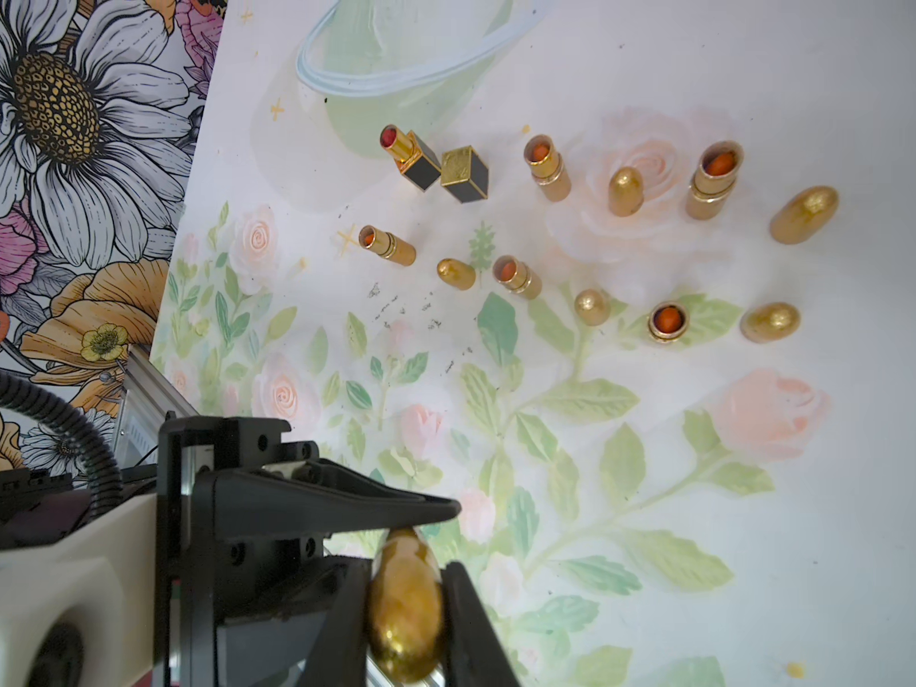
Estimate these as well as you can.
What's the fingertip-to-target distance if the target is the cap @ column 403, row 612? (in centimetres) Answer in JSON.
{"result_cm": 1.3}

